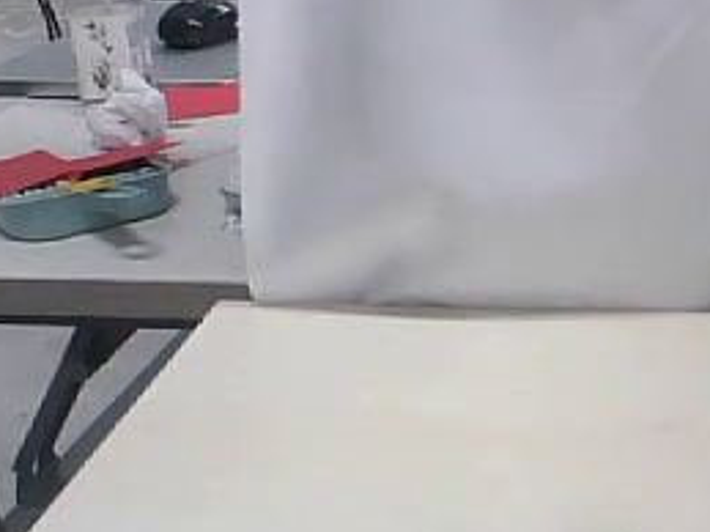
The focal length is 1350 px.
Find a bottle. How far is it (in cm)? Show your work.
Pixel: (105, 6)
Opposite edges: (70, 26), (148, 12)
Apparent size = √((148 - 70)² + (26 - 12)²) = 79 px
Real size ≈ 7.3 cm
Distance from the camera = focal length · real size / apparent size = 1350 · 7.3 / 79 = 124.7 cm
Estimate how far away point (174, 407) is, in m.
0.676
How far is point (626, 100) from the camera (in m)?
0.693
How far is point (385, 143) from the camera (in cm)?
71.9
